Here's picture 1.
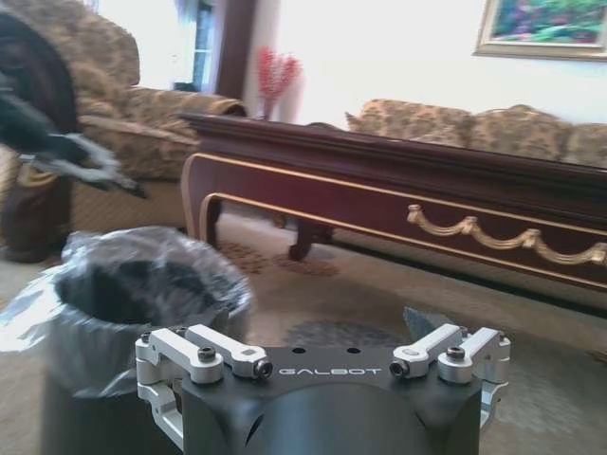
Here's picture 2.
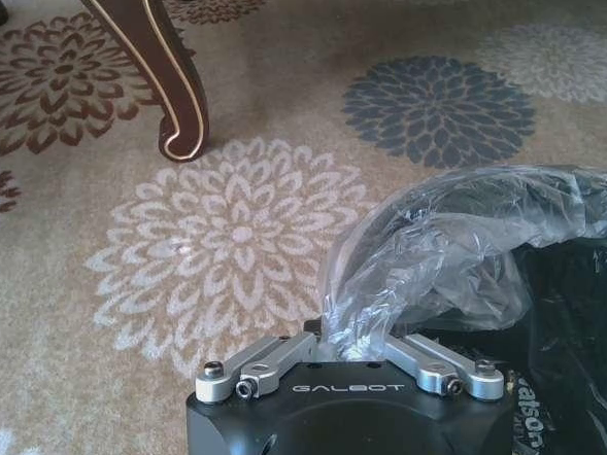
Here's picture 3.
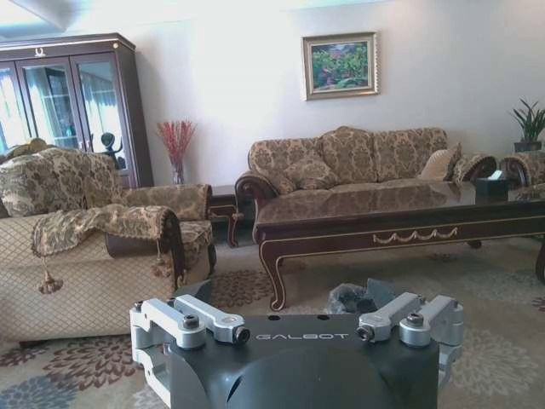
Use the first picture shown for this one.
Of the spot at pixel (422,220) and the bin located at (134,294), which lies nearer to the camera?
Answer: Should be the bin located at (134,294).
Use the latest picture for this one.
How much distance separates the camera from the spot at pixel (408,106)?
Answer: Looks like 3.72m.
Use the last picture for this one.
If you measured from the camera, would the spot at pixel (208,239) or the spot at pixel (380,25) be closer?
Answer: I'd say the spot at pixel (208,239).
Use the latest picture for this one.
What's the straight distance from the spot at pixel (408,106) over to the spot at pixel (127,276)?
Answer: Approximately 3.37m.
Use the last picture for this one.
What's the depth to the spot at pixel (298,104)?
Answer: Approximately 3.70m.
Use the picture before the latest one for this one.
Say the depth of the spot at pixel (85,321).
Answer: Maybe 0.55m.
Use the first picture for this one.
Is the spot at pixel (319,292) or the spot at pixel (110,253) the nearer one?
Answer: The spot at pixel (110,253), by the look of it.
